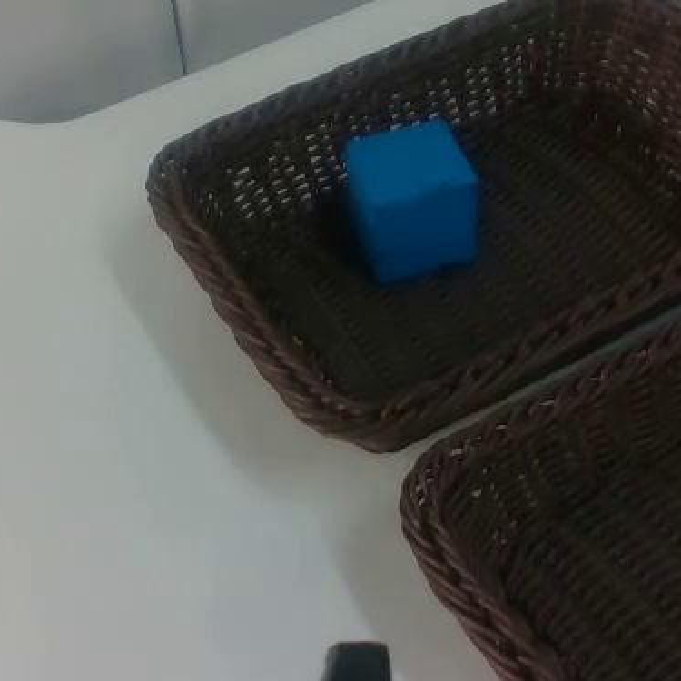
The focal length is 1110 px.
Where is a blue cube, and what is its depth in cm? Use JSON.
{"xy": [413, 175], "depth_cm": 51.0}
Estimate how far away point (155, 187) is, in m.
0.509
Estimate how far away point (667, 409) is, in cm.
47.8
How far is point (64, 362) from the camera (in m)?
0.543
